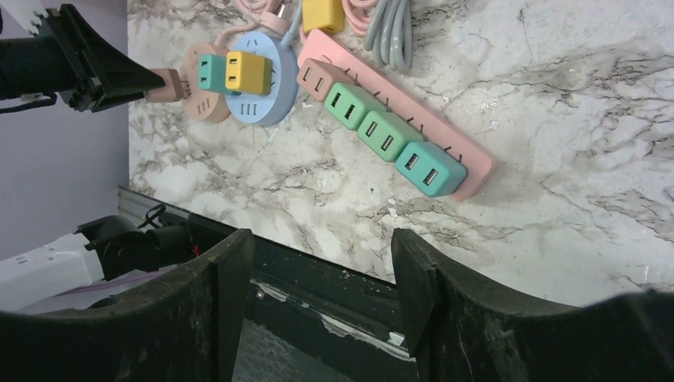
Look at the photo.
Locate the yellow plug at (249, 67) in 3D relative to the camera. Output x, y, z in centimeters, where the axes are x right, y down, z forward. (-9.6, -13.4, 36.5)
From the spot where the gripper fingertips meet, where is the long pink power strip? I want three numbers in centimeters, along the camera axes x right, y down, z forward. (-1.2, -16.4, 19.9)
